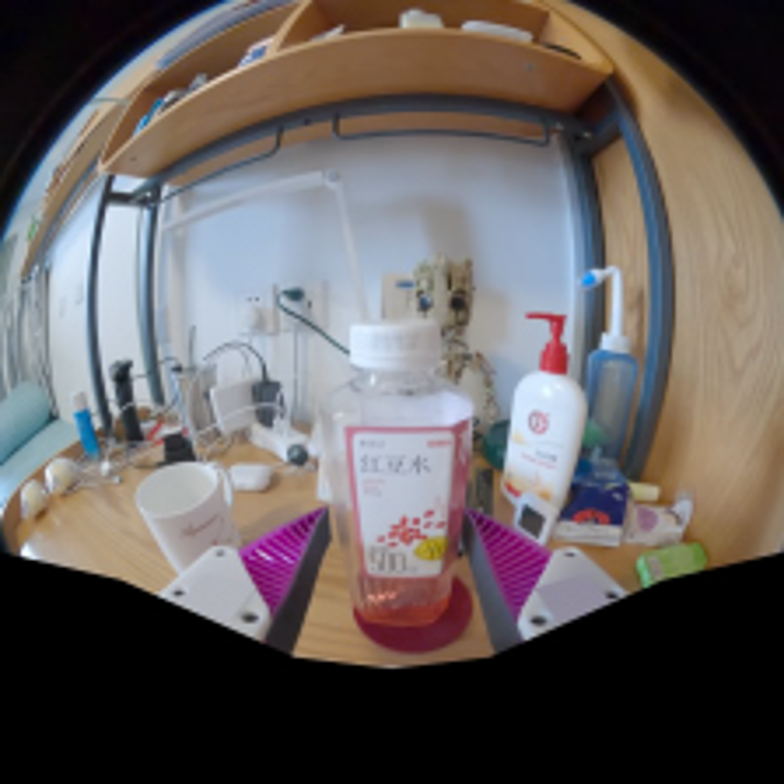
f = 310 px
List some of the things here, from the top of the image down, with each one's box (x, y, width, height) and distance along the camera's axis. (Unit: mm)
- blue squeeze bottle: [581, 266, 56, 196]; 265 mm
- white power adapter: [238, 301, 28, 35]; 479 mm
- white pump bottle: [500, 312, 88, 196]; 237 mm
- clear plastic bottle: [318, 318, 154, 308]; 117 mm
- white mug: [136, 462, 106, 112]; 203 mm
- white computer mouse: [231, 462, 42, 28]; 325 mm
- white power adapter: [161, 546, 112, 94]; 70 mm
- red round coaster: [354, 578, 118, 73]; 157 mm

